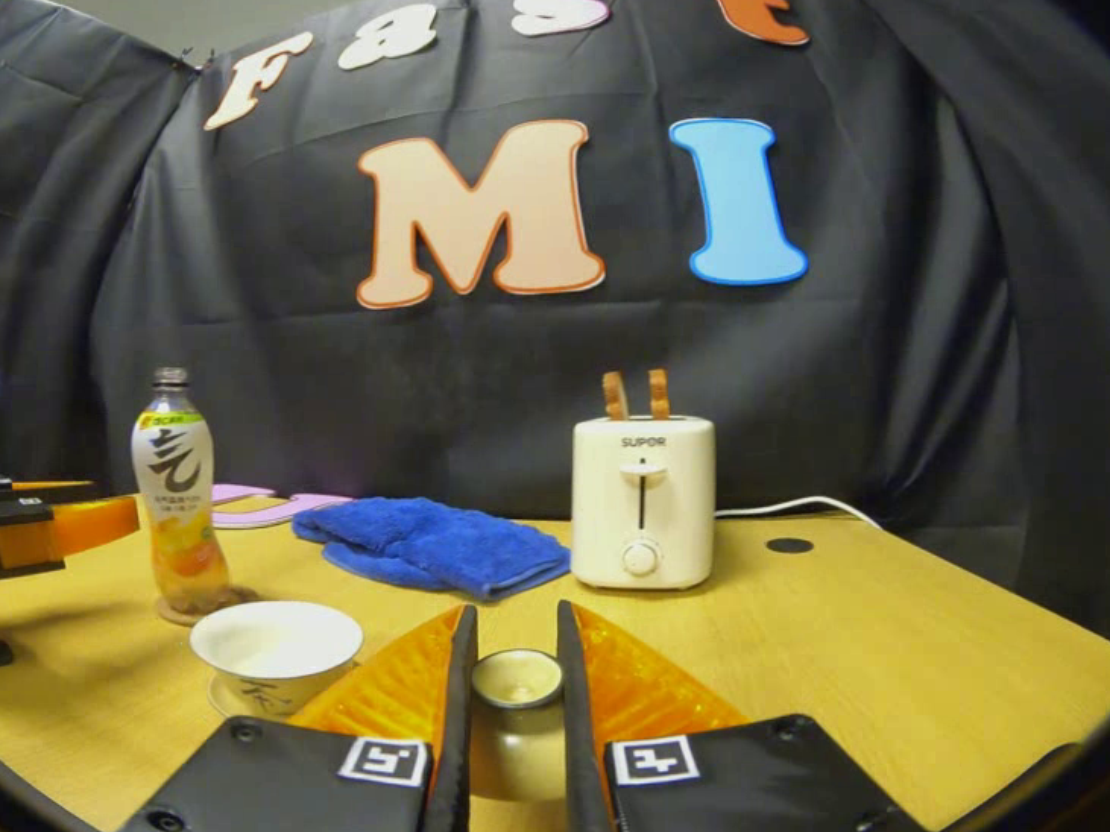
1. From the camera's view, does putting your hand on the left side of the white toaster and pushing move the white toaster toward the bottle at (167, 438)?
no
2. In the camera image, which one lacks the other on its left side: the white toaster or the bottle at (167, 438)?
the bottle
